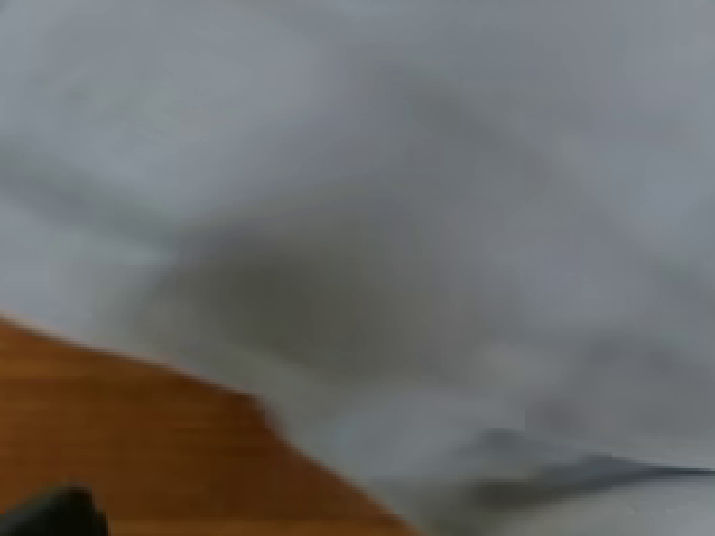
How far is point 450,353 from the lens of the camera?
0.248 metres

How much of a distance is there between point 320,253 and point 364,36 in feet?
0.204

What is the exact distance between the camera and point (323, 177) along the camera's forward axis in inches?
9.96

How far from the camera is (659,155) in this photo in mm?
233

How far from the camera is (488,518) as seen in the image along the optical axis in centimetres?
24.9

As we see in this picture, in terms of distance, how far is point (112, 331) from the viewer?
0.267m

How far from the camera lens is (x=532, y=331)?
243 millimetres

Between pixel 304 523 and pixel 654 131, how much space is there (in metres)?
0.148

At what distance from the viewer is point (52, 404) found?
0.892ft

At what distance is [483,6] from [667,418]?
0.126 meters

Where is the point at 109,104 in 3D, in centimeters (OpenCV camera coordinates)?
(-6.8, -4.7, 26.4)

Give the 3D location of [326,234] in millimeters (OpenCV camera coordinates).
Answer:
(-8, -10, 254)

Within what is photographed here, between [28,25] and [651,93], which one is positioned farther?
[28,25]

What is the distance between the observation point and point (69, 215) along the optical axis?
26.8 cm

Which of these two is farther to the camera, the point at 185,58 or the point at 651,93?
the point at 185,58

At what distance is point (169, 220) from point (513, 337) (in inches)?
4.04

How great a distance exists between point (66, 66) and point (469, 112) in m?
0.115

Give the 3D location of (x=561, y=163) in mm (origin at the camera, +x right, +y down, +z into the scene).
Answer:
(57, -29, 239)

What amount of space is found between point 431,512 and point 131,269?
109 millimetres

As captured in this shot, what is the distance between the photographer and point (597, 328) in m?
0.239
